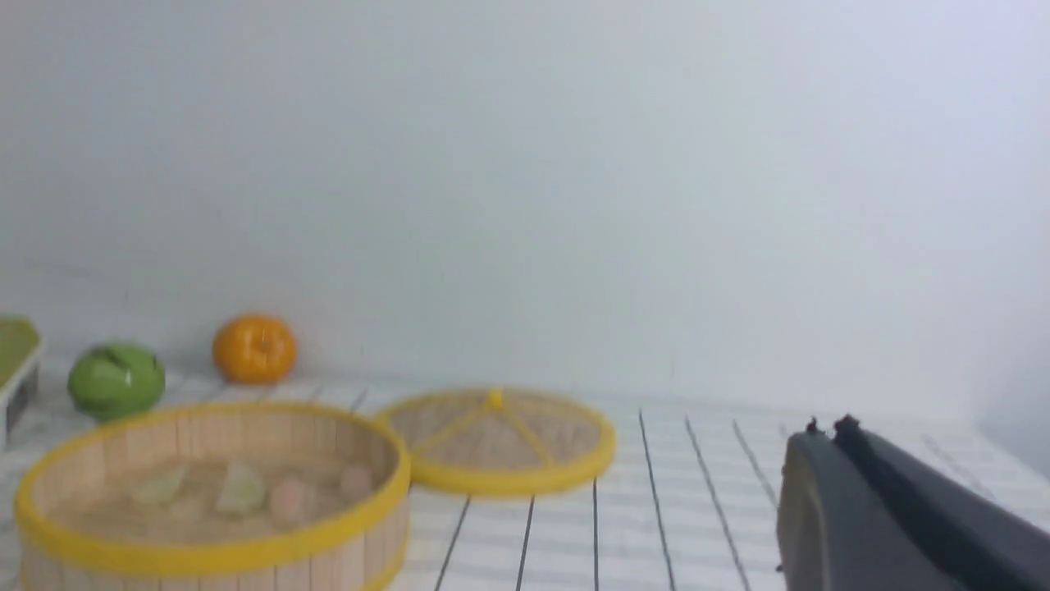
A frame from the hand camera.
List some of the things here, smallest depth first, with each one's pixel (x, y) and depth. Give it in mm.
- round wooden steamer basket: [362, 548], 415 mm
- dumpling: [292, 501], 480 mm
- dumpling: [163, 488], 485 mm
- dumpling: [243, 492], 492 mm
- dumpling: [357, 483], 506 mm
- round steamer lid: [475, 442], 612 mm
- orange pumpkin: [256, 349], 737 mm

